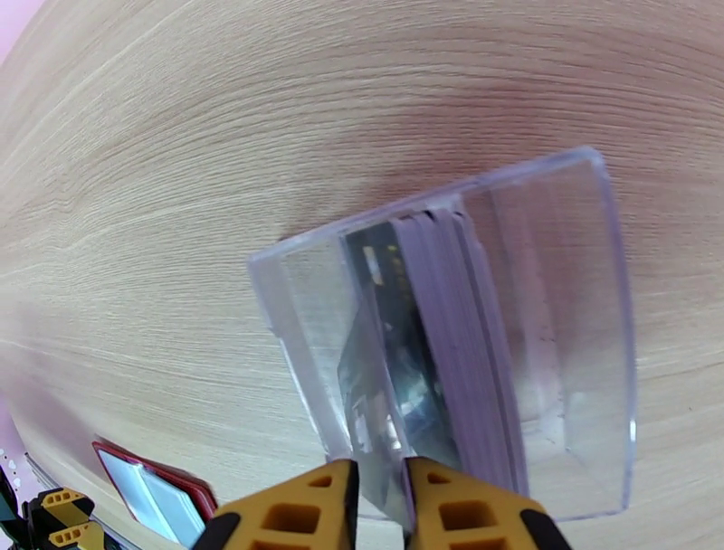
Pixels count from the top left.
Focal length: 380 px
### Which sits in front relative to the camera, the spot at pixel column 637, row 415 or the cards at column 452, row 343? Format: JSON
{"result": "cards at column 452, row 343"}

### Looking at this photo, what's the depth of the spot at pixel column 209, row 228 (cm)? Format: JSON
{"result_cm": 16.7}

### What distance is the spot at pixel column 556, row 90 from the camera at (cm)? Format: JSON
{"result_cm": 11.6}

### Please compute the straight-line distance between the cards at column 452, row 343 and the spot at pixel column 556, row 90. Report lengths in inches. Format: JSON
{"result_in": 3.9}

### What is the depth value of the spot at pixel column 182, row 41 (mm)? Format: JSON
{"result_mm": 150}

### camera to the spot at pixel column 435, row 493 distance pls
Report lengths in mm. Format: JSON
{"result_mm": 70}

